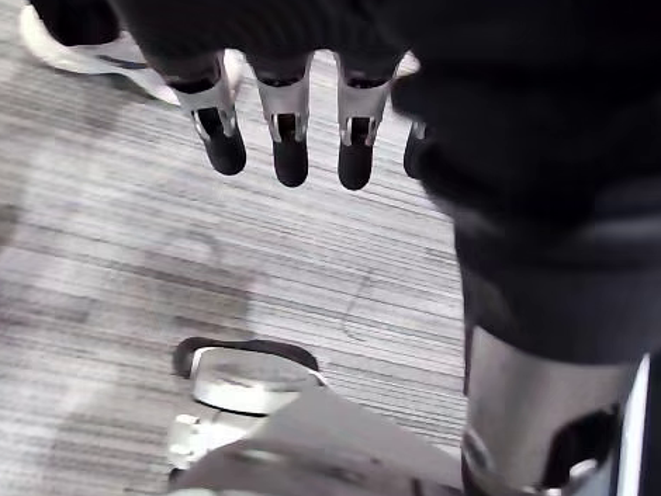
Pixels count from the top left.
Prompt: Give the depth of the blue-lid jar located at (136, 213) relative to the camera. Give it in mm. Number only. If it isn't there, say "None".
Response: None

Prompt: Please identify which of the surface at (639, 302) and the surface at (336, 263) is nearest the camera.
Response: surface at (639, 302)

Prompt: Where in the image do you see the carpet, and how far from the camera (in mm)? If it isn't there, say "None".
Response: (44, 255), 541 millimetres

